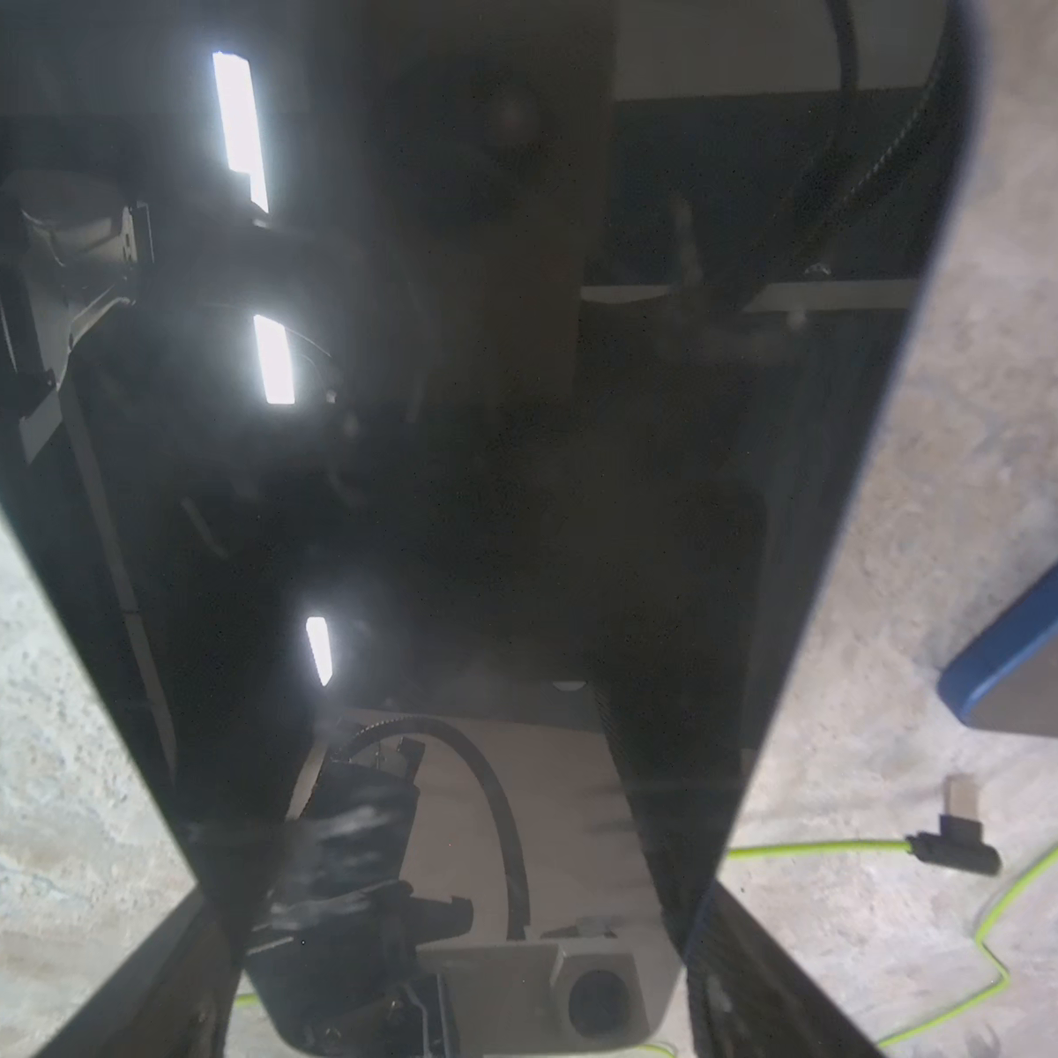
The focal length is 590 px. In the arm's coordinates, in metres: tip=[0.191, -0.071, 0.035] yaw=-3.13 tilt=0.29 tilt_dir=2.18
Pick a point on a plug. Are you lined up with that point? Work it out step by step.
Plug: at (957, 846)
Spot straight below the gripper: (445, 745)
Error right in the picture: about 0.123 m
Error up in the picture: about -0.046 m
Picture right, in the arm's axes = (cos(yaw), sin(yaw)) = (cos(-3.13), sin(-3.13)) = (-1.000, -0.012)
Picture up, in the arm's axes = (-sin(yaw), cos(yaw)) = (0.012, -1.000)
Move = error right * picture right + error up * picture up = 0.123 * (-1.000, -0.012) + (-0.046) * (0.012, -1.000) = (-0.124, 0.045) m
Target = tip + move = (0.191, -0.071) + (-0.124, 0.045) = (0.067, -0.026) m
Distance to move = sqrt((-0.124)^2 + 0.045^2) = 0.132 m
Lined up (within 0.02 m)? 0.132 >= 0.02, so no
